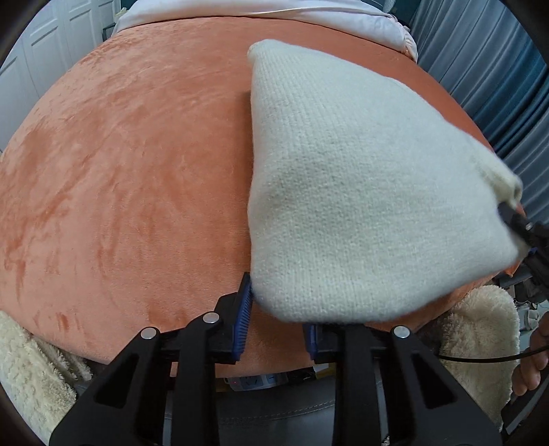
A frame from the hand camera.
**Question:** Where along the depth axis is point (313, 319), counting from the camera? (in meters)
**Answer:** ~0.077 meters

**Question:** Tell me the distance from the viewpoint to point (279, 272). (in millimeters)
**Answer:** ~87 millimeters

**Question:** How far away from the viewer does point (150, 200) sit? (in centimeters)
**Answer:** ~14.9 centimeters

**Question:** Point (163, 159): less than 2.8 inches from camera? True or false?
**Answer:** false

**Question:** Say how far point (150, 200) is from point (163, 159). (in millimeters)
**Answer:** ~45 millimeters

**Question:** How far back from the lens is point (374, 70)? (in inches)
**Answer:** ~16.6 inches

